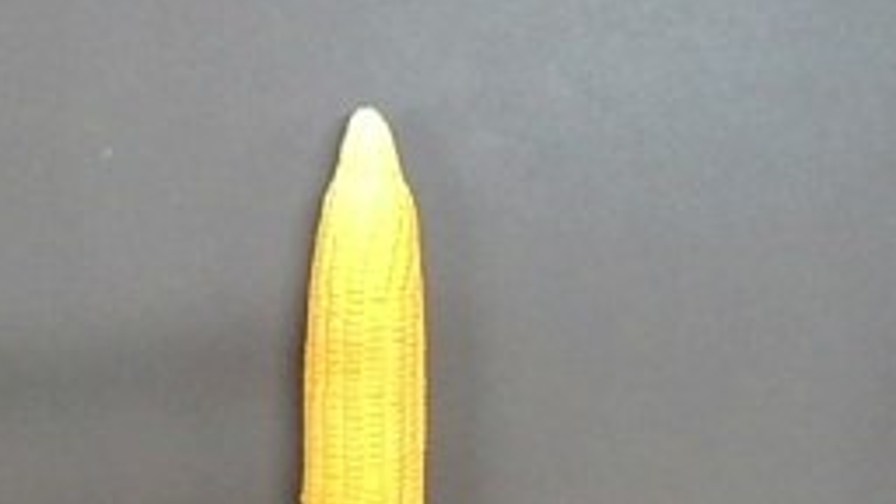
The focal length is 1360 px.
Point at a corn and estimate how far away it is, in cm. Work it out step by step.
Position in the image: (369, 288)
Edges: (305, 367), (424, 370)
Span in pixels = sqrt((424 - 305)**2 + (370 - 367)**2) = 119 px
Physical span ~ 4.6 cm
Distance from the camera = focal length * physical span / span in pixels = 1360 * 4.6 / 119 = 52.6 cm
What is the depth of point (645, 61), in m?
0.541
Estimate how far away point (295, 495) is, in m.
0.573
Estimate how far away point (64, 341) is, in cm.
56.5
